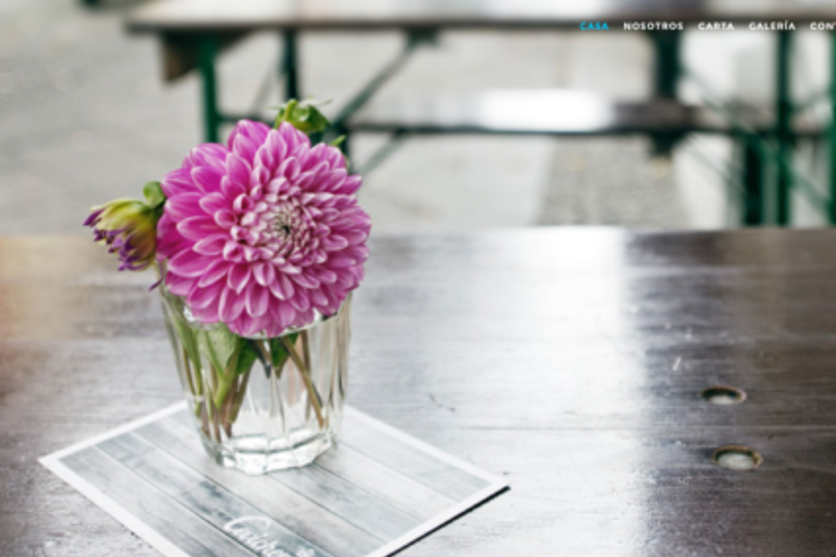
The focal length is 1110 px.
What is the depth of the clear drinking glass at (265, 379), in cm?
68.0
